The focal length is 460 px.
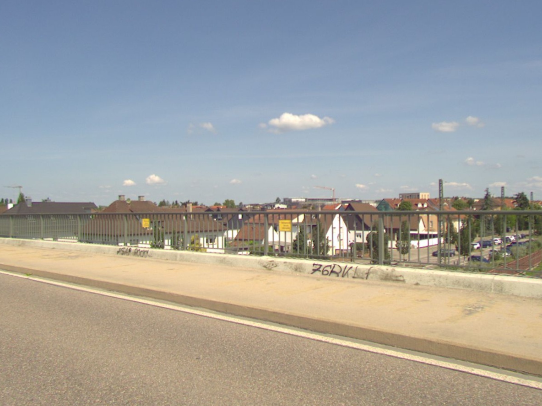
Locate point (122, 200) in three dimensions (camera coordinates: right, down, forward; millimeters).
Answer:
(-18909, -328, 57555)

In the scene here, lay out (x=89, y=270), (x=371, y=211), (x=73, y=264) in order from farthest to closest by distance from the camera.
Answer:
(x=73, y=264), (x=89, y=270), (x=371, y=211)

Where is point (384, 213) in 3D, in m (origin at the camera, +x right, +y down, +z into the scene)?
(1.87, 0.17, 7.60)

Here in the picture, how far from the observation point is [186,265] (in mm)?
10119

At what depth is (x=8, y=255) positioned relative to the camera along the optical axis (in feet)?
43.3

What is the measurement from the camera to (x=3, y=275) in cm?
1022

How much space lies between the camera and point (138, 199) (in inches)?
2352

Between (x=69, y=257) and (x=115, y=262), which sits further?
(x=69, y=257)

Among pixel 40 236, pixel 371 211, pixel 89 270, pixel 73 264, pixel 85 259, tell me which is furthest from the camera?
pixel 40 236

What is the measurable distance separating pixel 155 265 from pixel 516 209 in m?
7.25

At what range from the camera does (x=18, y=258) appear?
40.6 feet

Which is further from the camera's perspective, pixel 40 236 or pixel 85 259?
pixel 40 236

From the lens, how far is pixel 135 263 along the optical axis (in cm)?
1081

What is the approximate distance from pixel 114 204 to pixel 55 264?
47.7 m

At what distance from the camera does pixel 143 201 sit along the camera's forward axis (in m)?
60.1

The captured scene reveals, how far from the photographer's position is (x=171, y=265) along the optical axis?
10.1m

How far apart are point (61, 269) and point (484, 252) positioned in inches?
328

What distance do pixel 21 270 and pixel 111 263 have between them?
197 centimetres

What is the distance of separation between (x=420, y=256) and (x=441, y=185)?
55978 mm

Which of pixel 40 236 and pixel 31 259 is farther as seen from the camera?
pixel 40 236

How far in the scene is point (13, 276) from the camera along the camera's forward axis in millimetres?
9839

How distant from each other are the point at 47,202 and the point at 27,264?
213 ft

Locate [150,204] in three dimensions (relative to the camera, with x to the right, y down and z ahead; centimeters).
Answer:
(-1619, 21, 6046)
